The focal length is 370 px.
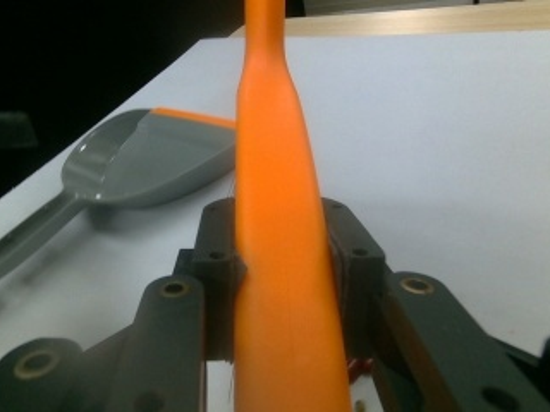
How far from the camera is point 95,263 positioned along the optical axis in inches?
10.73

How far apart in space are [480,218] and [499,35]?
20.0cm

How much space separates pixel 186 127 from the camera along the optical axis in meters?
0.363

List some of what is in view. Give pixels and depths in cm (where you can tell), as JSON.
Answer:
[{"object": "brush", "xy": [279, 172]}, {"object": "grey dustpan", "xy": [150, 155], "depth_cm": 35.4}]

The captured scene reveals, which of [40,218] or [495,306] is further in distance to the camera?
[40,218]

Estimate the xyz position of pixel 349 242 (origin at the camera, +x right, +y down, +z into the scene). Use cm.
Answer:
(1.6, 0.8, 8.3)

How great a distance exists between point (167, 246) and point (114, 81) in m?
0.921

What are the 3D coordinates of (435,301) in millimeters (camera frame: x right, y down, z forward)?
(28, 17, 68)

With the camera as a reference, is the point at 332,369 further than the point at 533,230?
No

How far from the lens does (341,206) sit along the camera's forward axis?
10.4 cm

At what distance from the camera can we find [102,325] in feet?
0.753

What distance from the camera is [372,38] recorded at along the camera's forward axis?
1.272 ft

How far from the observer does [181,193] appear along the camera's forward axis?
288 millimetres

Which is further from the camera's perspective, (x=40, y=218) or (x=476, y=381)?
(x=40, y=218)

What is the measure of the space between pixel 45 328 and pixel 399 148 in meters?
0.273

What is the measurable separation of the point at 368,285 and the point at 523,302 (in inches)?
5.30

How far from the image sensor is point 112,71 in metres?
1.003

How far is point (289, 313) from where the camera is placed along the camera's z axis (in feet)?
0.248
